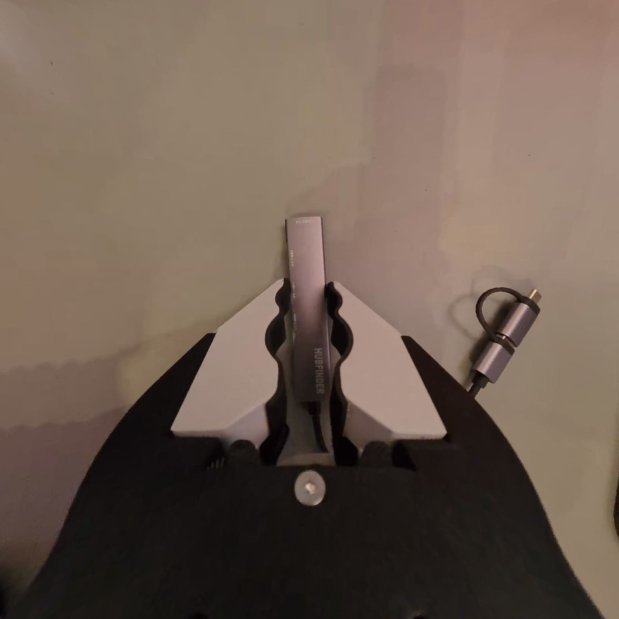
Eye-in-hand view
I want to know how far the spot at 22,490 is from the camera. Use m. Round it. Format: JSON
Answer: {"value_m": 0.15}
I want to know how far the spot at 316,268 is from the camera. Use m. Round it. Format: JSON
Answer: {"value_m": 0.15}
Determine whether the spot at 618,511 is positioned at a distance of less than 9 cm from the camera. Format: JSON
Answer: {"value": false}
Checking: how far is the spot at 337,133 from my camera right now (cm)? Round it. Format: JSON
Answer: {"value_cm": 16}
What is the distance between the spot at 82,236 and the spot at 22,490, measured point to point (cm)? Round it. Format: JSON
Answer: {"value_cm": 15}
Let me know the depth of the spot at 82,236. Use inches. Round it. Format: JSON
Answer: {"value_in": 6}
